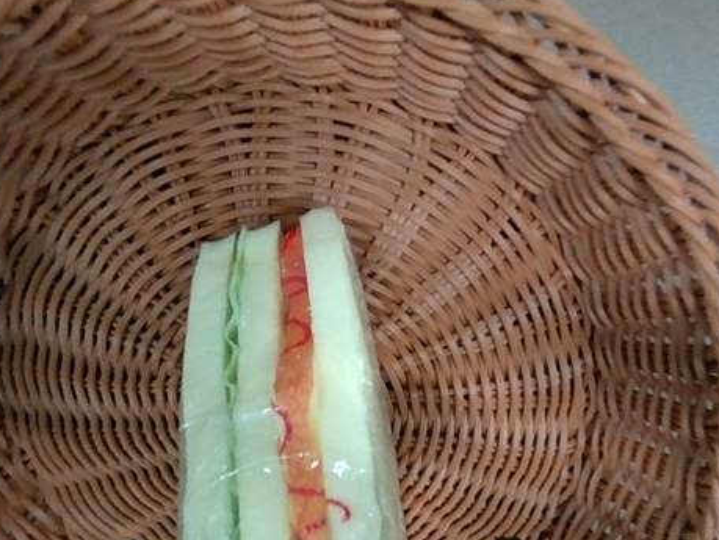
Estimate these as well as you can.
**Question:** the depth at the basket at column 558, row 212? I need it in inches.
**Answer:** 7.6 inches

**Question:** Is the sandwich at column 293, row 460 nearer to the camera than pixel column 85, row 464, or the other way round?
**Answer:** The sandwich at column 293, row 460

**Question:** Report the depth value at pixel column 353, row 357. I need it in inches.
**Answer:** 6.2 inches

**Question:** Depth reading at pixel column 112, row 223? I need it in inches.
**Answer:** 8.2 inches

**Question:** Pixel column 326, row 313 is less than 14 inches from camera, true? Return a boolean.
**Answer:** True

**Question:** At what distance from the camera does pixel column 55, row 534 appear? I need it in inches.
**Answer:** 9.4 inches

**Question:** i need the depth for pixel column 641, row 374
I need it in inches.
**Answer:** 7.5 inches

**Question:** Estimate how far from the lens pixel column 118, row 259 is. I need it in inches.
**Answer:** 8.3 inches

